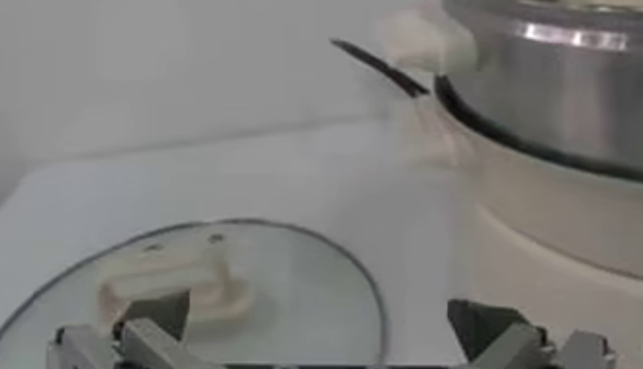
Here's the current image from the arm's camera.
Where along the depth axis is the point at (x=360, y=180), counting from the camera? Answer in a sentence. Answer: Looking through the camera, the point at (x=360, y=180) is about 0.595 m away.
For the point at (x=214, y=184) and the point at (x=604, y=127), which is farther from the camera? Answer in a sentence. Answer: As for the point at (x=214, y=184) and the point at (x=604, y=127), the farther away is the point at (x=214, y=184).
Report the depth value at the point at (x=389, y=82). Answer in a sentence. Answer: From the viewpoint of this photo, the point at (x=389, y=82) is 0.684 m away.
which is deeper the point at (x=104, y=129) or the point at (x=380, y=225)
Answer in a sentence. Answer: Between the point at (x=380, y=225) and the point at (x=104, y=129), the one that lies farther from the camera is the point at (x=104, y=129).
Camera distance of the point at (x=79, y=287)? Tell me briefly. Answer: The point at (x=79, y=287) is at a depth of 0.503 m.
